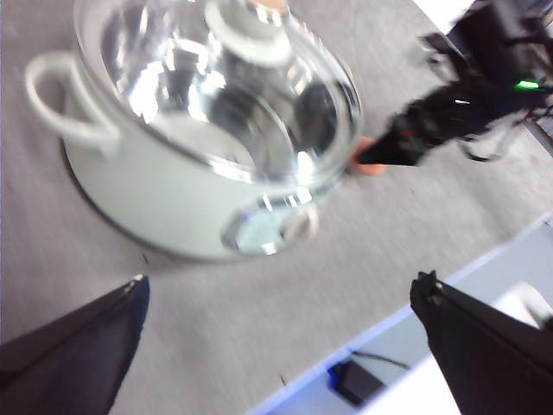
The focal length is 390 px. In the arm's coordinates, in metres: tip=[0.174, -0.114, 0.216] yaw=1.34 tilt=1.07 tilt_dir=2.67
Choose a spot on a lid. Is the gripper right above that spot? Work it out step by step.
Lid: at (227, 79)
Spot straight below the gripper: (164, 411)
Error right in the picture ≈ -0.005 m, ignoring height (the point only appears right of the landing spot because of the viewpoint)
Error up in the picture ≈ 0.289 m
Picture right, in the arm's axes = (cos(yaw), sin(yaw)) = (cos(1.34), sin(1.34)) = (0.229, 0.973)
Picture up, in the arm's axes = (-sin(yaw), cos(yaw)) = (-0.973, 0.229)
Move = error right × picture right + error up × picture up = -0.005 × (0.229, 0.973) + 0.289 × (-0.973, 0.229) = (-0.282, 0.061) m
Goal = tip + move = (0.174, -0.114) + (-0.282, 0.061) = (-0.108, -0.053) m
Length of the move = √((-0.282)² + 0.061²) = 0.289 m
Lined up (within 0.02 m)? 0.289 ≥ 0.02, so no
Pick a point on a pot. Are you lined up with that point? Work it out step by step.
Pot: at (208, 124)
Spot straight below the gripper: (164, 411)
Error right in the picture ≈ -0.009 m, ignoring height (the point only appears right of the landing spot because of the viewpoint)
Error up in the picture ≈ 0.286 m
Picture right, in the arm's axes = (cos(yaw), sin(yaw)) = (cos(1.34), sin(1.34)) = (0.229, 0.973)
Picture up, in the arm's axes = (-sin(yaw), cos(yaw)) = (-0.973, 0.229)
Move = error right × picture right + error up × picture up = -0.009 × (0.229, 0.973) + 0.286 × (-0.973, 0.229) = (-0.280, 0.057) m
Goal = tip + move = (0.174, -0.114) + (-0.280, 0.057) = (-0.106, -0.057) m
Length of the move = √((-0.280)² + 0.057²) = 0.286 m
Lined up (within 0.02 m)? 0.286 ≥ 0.02, so no
